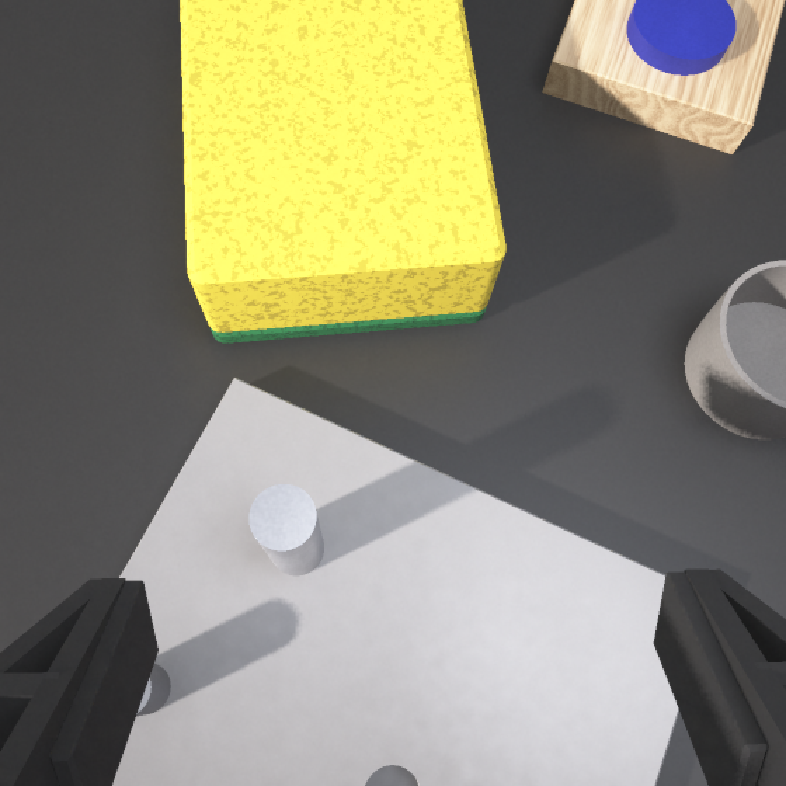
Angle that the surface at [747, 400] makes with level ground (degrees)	89 deg
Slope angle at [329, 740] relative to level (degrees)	0 deg
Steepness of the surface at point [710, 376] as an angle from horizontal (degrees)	87 deg
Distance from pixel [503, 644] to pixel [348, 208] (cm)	10.5 cm
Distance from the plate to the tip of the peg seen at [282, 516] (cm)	3.8 cm
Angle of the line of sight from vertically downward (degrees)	20 deg
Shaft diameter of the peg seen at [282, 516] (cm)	1.2 cm
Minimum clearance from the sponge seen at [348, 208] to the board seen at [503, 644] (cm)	1.2 cm
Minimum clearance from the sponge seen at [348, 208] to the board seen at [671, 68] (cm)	2.8 cm
